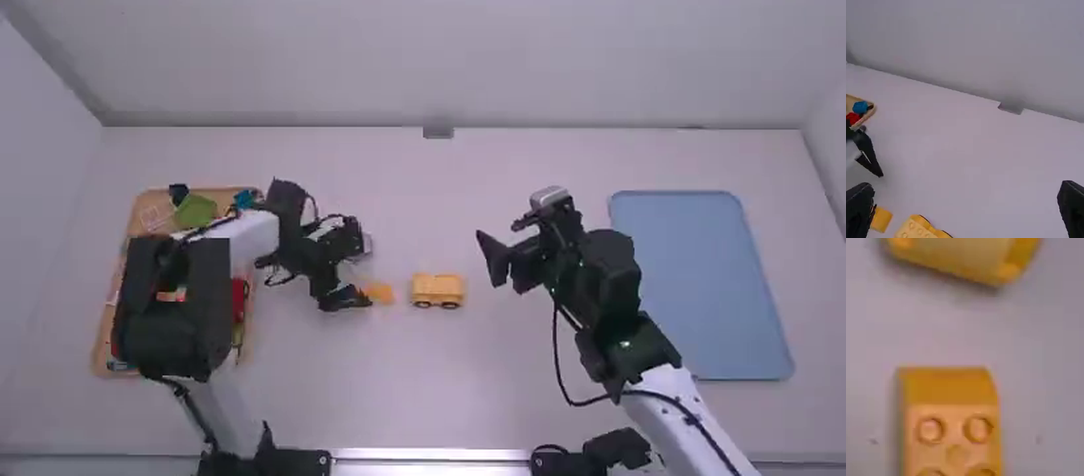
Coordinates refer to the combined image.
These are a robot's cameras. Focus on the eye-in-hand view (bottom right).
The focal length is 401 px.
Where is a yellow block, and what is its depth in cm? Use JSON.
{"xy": [955, 459], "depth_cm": 12.8}
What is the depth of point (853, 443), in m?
0.143
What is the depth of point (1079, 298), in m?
0.173
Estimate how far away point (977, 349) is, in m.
0.160
